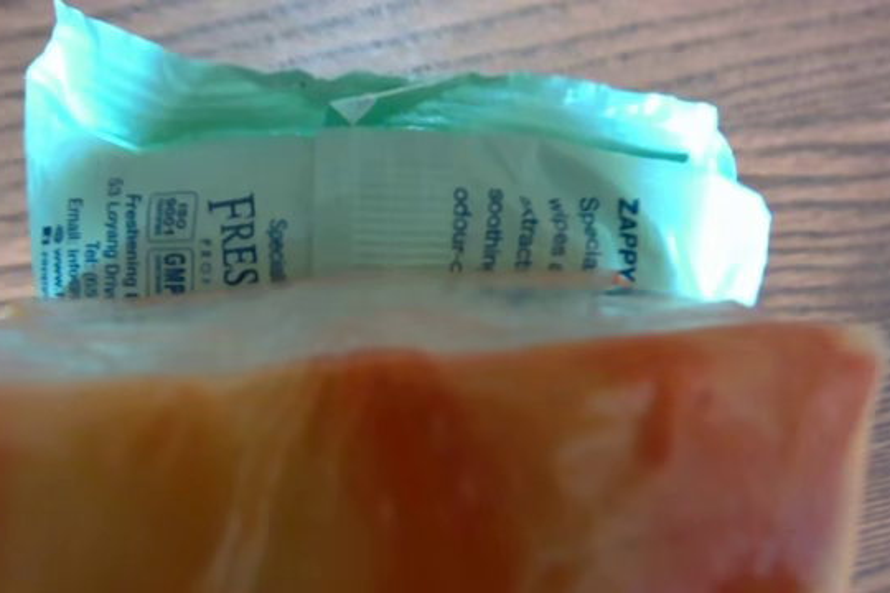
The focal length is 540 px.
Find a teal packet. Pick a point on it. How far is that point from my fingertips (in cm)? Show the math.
Where the fingertips would meet: pixel (371, 487), depth ≈ 9.5 cm
Teal packet: pixel (226, 175), depth ≈ 15.0 cm
Forward = object depth − fingertip depth = 15.0 − 9.5 = 5.5 cm
Right of the fingertips ≈ -4.1 cm
Down from the fingertips ≈ -6.8 cm
Straight-line distance = √(forward² + right² + down²) = √(5.5² + (-4.1)² + (-6.8)²) = 9.7 cm
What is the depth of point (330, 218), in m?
0.154
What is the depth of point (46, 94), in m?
0.141
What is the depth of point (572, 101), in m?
0.157
